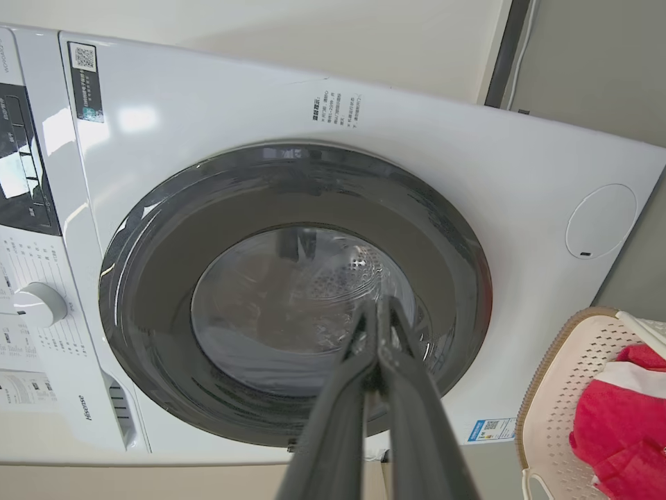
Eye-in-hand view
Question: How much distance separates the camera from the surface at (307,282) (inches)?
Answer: Approx. 18 in

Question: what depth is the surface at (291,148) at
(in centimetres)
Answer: Approx. 32 cm

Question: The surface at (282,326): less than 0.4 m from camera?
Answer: No

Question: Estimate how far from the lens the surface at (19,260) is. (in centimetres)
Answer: Approx. 44 cm

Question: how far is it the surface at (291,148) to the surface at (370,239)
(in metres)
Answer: Approx. 0.12 m

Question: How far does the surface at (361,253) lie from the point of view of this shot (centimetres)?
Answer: Approx. 43 cm

